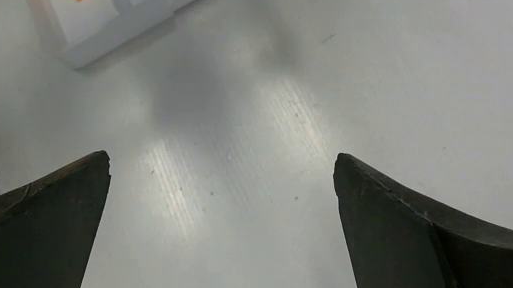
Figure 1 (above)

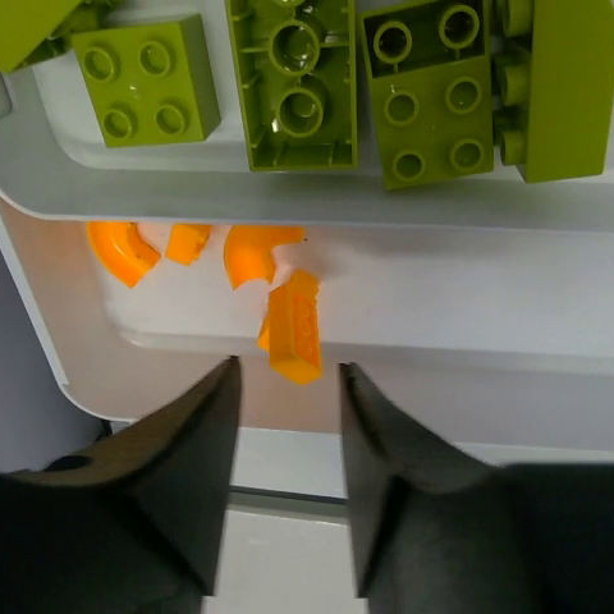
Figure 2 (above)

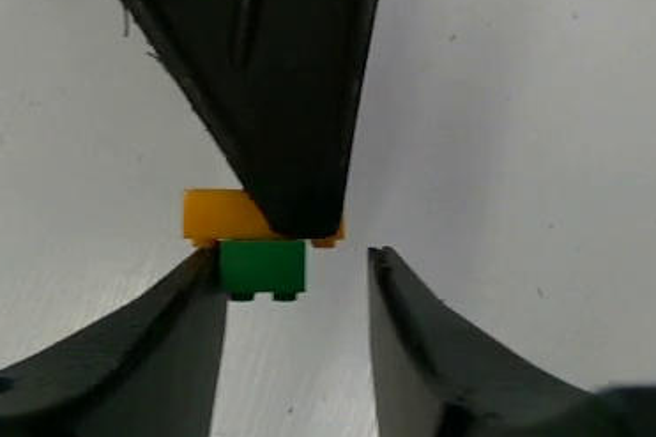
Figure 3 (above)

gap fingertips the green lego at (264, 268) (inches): 0.4
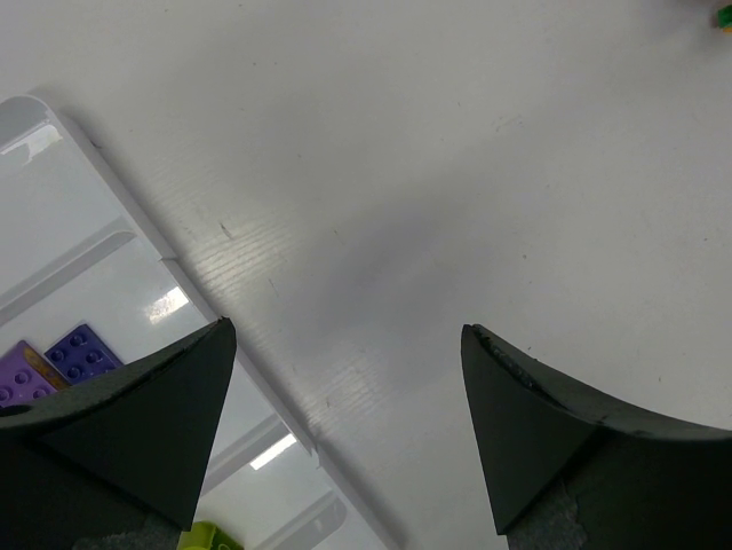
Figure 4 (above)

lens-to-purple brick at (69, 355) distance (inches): 12.4
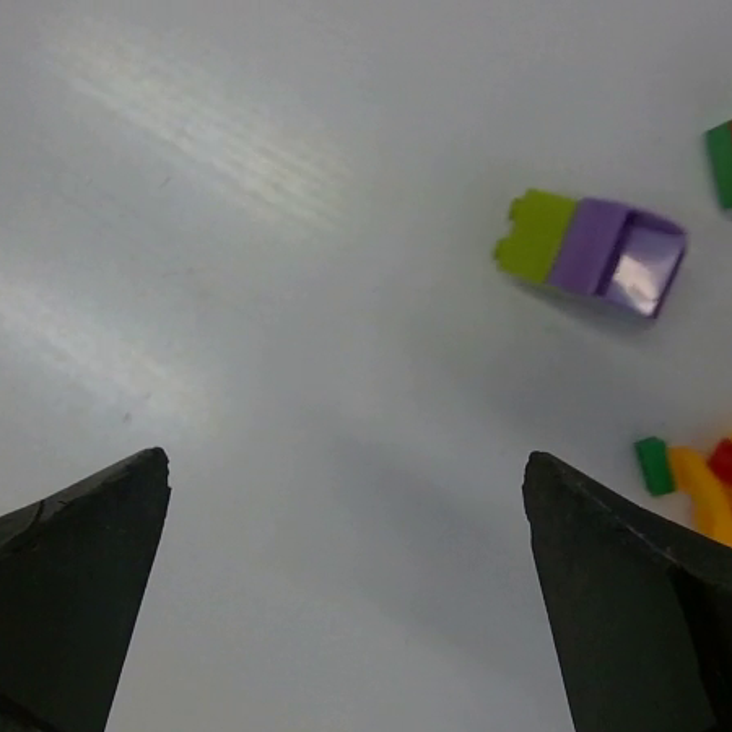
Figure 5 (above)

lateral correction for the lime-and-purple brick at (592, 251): right
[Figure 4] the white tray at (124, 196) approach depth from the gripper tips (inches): 6.2
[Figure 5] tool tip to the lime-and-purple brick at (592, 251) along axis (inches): 3.6
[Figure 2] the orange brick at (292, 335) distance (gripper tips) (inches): 0.8
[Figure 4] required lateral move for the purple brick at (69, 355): left
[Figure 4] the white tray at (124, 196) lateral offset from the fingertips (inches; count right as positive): -6.5
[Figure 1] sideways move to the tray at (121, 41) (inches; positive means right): -4.6
